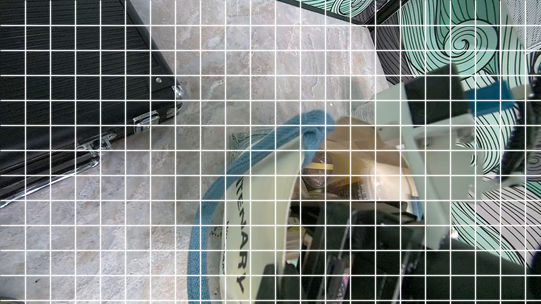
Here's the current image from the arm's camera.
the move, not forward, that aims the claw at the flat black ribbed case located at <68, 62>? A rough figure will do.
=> Left 20 centimeters, up 7 centimeters.
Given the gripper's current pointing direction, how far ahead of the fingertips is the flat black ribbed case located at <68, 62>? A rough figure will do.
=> About 16 centimeters.
